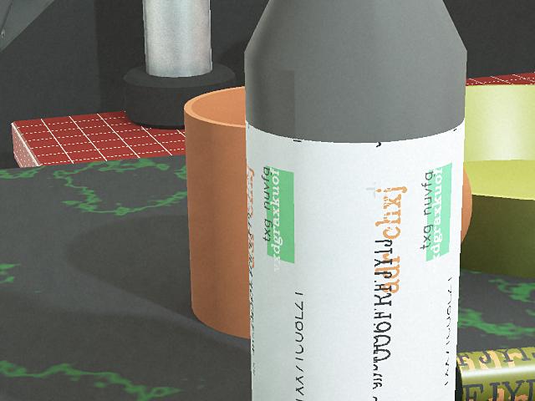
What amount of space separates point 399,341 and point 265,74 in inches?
3.36

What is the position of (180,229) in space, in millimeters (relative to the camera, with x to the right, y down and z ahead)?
(-46, 15, 592)

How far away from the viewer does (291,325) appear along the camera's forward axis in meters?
0.329

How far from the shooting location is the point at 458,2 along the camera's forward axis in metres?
0.996

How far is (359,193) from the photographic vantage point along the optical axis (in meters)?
0.310

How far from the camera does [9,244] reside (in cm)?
57.4

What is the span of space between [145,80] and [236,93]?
303 millimetres

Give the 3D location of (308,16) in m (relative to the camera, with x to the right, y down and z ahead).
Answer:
(0.011, -0.050, 0.306)

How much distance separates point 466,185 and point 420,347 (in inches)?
5.65

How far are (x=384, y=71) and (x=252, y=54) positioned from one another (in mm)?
41

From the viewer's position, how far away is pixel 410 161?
0.310 meters

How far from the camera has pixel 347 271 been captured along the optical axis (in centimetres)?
31.7

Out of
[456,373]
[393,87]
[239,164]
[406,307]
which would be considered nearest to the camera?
[393,87]

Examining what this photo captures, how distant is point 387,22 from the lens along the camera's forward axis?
0.993 ft

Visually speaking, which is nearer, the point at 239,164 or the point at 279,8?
the point at 279,8

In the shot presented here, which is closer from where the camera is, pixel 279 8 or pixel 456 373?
pixel 279 8

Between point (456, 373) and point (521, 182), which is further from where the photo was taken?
point (521, 182)

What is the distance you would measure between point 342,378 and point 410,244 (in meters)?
0.044

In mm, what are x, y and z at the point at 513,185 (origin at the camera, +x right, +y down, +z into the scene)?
(139, -8, 642)

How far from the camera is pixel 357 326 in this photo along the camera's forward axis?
32.2 cm

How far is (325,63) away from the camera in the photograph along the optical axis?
0.990ft

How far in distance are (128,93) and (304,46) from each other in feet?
1.691

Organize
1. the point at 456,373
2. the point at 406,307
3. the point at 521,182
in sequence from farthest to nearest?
the point at 521,182
the point at 456,373
the point at 406,307
